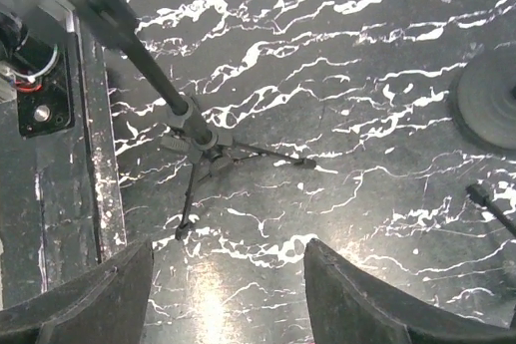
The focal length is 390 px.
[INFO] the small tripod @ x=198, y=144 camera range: 33.4 centimeters.
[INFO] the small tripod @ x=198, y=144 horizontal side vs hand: Left.
